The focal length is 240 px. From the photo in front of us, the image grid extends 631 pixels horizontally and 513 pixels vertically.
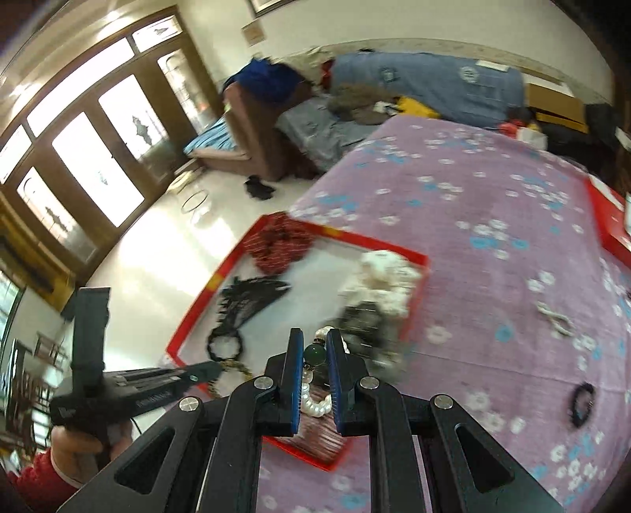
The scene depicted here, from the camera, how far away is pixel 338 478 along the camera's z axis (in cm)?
17.9

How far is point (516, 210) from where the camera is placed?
0.295 metres

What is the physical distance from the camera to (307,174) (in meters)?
1.791

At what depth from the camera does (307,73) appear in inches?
55.04

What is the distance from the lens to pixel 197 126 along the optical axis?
2.737 m

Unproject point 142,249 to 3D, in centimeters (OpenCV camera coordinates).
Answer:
(-179.0, -24.6, 212.0)

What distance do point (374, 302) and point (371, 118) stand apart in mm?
1494

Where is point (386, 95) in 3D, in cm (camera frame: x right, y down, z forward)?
(50.3, -118.5, 124.9)

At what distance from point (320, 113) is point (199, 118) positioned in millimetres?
2345

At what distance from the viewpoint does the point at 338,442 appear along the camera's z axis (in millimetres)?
179

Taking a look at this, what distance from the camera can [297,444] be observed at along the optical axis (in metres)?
0.190

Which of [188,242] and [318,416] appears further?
[188,242]

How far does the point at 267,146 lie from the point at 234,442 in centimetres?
191.3

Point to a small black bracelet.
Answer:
(583, 402)

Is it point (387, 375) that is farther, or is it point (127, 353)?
point (127, 353)

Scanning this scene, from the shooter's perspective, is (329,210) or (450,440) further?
(329,210)

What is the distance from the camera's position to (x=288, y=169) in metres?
1.918

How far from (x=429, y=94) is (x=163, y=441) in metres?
1.748
